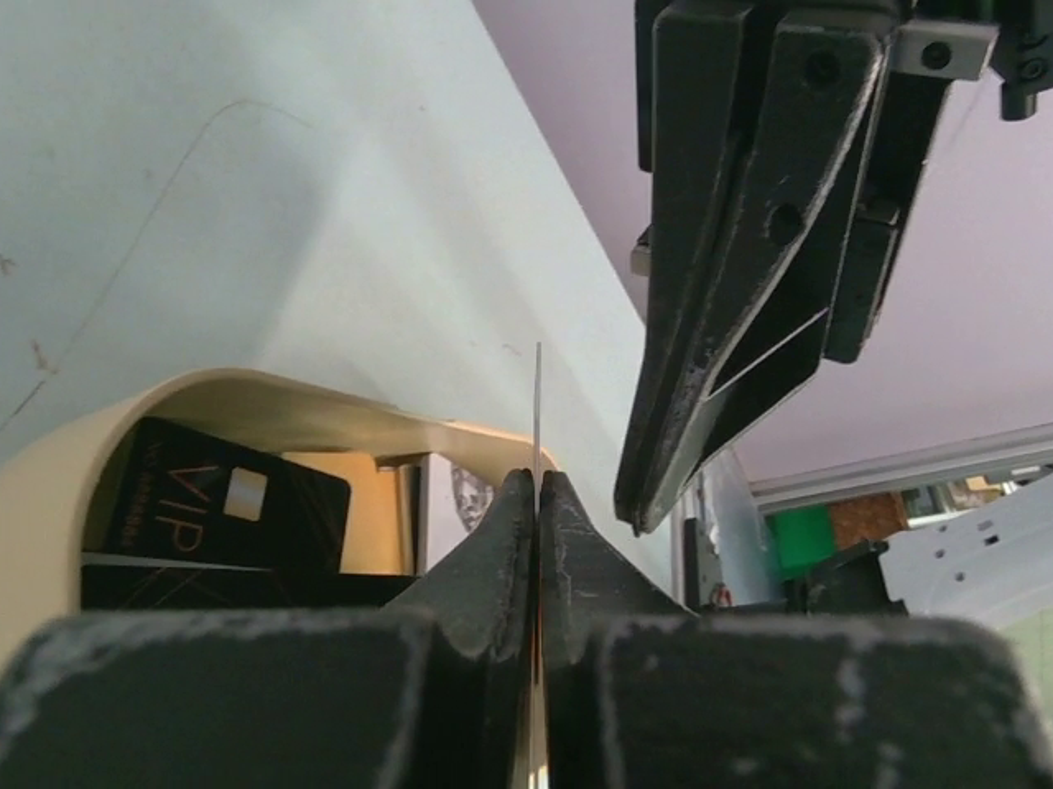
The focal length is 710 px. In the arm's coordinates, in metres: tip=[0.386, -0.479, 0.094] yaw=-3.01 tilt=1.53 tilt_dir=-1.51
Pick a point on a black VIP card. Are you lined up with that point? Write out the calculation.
Black VIP card: pixel (219, 505)
Going straight down, the gripper lands at: (330, 535)
Error right in the picture ≈ -0.029 m
Error up in the picture ≈ -0.002 m
Picture right, in the arm's axes = (cos(yaw), sin(yaw)) = (cos(-3.01), sin(-3.01)) = (-0.991, -0.131)
Picture up, in the arm's axes = (-sin(yaw), cos(yaw)) = (0.131, -0.991)
Move = error right * picture right + error up * picture up = -0.029 * (-0.991, -0.131) + (-0.002) * (0.131, -0.991) = (0.028, 0.006) m
Goal = tip + move = (0.386, -0.479) + (0.028, 0.006) = (0.414, -0.473) m
Length of the move = sqrt(0.028^2 + 0.006^2) = 0.029 m
Lined up (within 0.02 m)? 0.029 >= 0.02, so no
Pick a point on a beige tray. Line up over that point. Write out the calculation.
Beige tray: pixel (10, 590)
Going straight down, the gripper lands at: (330, 535)
Error right in the picture ≈ -0.065 m
Error up in the picture ≈ -0.035 m
Picture right, in the arm's axes = (cos(yaw), sin(yaw)) = (cos(-3.01), sin(-3.01)) = (-0.991, -0.131)
Picture up, in the arm's axes = (-sin(yaw), cos(yaw)) = (0.131, -0.991)
Move = error right * picture right + error up * picture up = -0.065 * (-0.991, -0.131) + (-0.035) * (0.131, -0.991) = (0.060, 0.043) m
Goal = tip + move = (0.386, -0.479) + (0.060, 0.043) = (0.446, -0.436) m
Length of the move = sqrt(0.060^2 + 0.043^2) = 0.074 m
Lined up before the move (within 0.02 m)? 0.074 >= 0.02, so no
